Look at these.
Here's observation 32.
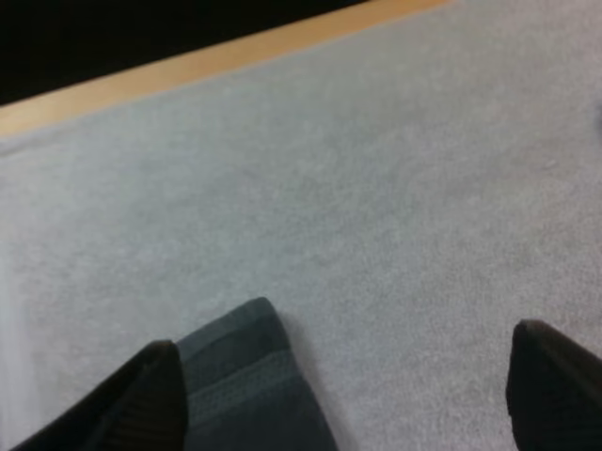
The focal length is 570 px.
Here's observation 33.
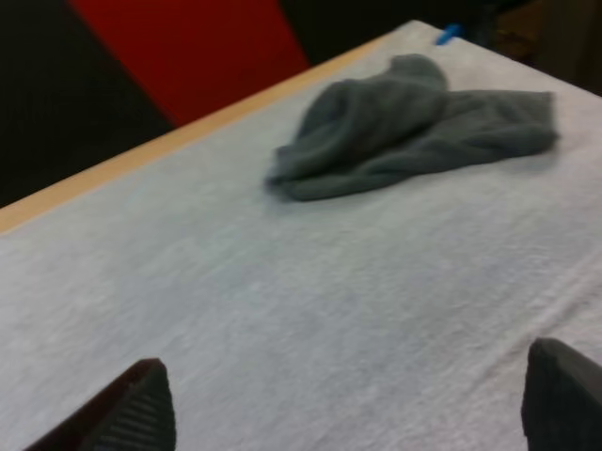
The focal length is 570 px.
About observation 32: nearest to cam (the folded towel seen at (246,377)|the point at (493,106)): the folded towel seen at (246,377)
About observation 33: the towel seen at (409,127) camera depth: 582 mm
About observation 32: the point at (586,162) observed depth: 498 mm
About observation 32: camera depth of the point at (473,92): 544 mm
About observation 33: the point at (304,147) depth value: 560 mm
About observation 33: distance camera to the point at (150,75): 931 mm
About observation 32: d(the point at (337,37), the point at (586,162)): 270 mm
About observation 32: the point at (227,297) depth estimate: 470 mm
